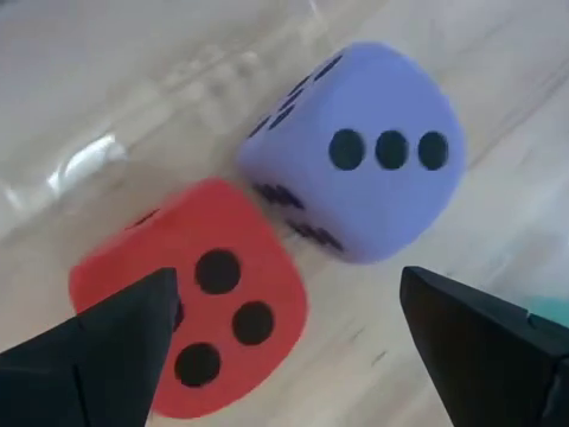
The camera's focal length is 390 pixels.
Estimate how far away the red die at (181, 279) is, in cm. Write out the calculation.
True span ≈ 7.9 cm
Edge pixels: (137, 222), (261, 381)
Apparent span = √((261 - 137)² + (381 - 222)²) = 202 px
Depth = focal length × true span / apparent span = 390 × 7.9 / 202 = 15.3 cm
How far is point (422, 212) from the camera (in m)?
0.169
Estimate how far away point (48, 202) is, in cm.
19.7
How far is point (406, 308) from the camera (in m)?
0.106
